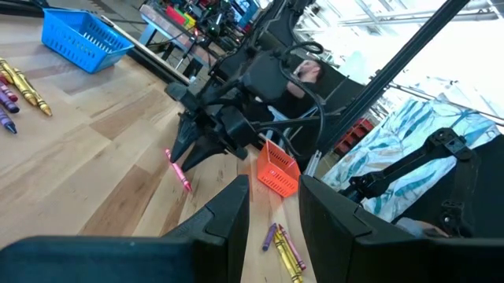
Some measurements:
If a detector's box slid from the yellow crayon near (x=286, y=260) onto the pink crayon near (x=179, y=172) by mistake, did it slide right or left?
left
If the pink crayon near (x=179, y=172) tows the yellow crayon near (x=286, y=260) behind it, which way is the pair heading in the image, right or left?
left
